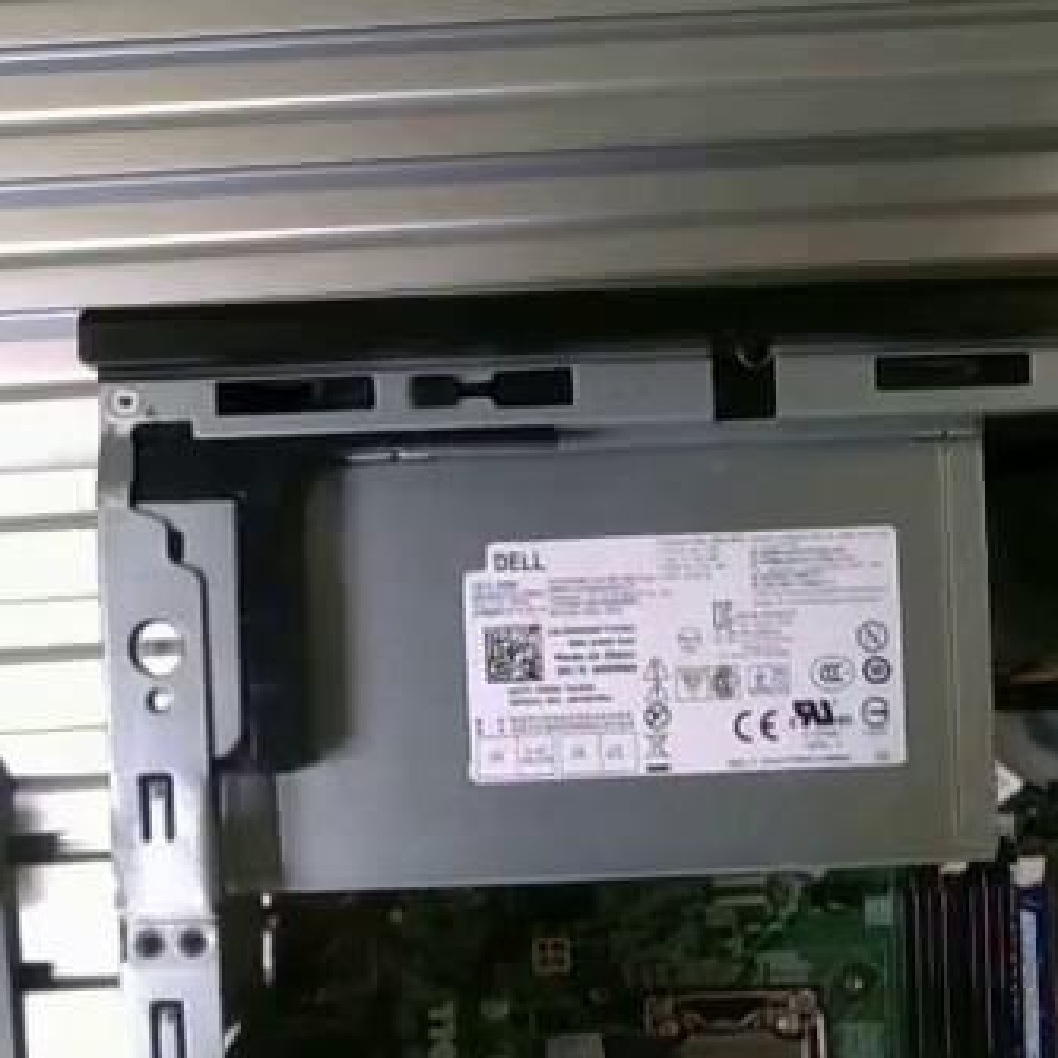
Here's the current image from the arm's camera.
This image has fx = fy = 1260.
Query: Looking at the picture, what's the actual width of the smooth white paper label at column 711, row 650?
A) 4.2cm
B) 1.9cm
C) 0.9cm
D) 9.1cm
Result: A)
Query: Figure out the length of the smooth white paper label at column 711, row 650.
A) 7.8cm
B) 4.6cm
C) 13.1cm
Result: A)
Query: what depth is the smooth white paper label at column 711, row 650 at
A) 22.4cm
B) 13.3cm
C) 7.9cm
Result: A)
